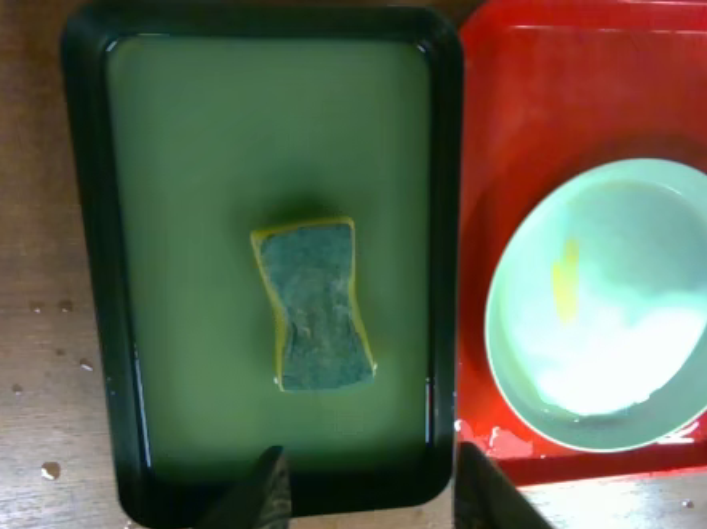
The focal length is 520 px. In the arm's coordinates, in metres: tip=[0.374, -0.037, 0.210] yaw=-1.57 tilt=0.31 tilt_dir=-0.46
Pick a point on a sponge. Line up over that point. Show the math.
Sponge: pixel (304, 253)
Spot straight below the gripper: (326, 287)
Gap right in the image: about -0.011 m
Gap up in the image: about 0.019 m
Image right, in the arm's axes = (cos(yaw), sin(yaw)) = (cos(-1.57), sin(-1.57)) = (0.001, -1.000)
Image up, in the arm's axes = (-sin(yaw), cos(yaw)) = (1.000, 0.001)
Move = gap right * image right + gap up * image up = -0.011 * (0.001, -1.000) + 0.019 * (1.000, 0.001) = (0.019, 0.011) m
Target = tip + move = (0.374, -0.037) + (0.019, 0.011) = (0.393, -0.026) m
Distance to move = sqrt(0.019^2 + 0.011^2) = 0.022 m
Already lined up (within 0.02 m)? 0.022 >= 0.02, so no
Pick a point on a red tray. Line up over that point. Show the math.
Red tray: pixel (610, 80)
Spot straight below the gripper: (326, 287)
Gap right in the image: about 0.170 m
Gap up in the image: about 0.119 m
Image right, in the arm's axes = (cos(yaw), sin(yaw)) = (cos(-1.57), sin(-1.57)) = (0.001, -1.000)
Image up, in the arm's axes = (-sin(yaw), cos(yaw)) = (1.000, 0.001)
Move = gap right * image right + gap up * image up = 0.170 * (0.001, -1.000) + 0.119 * (1.000, 0.001) = (0.119, -0.170) m
Target = tip + move = (0.374, -0.037) + (0.119, -0.170) = (0.493, -0.207) m
Distance to move = sqrt(0.119^2 + (-0.170)^2) = 0.208 m
Already lined up (within 0.02 m)? 0.208 >= 0.02, so no
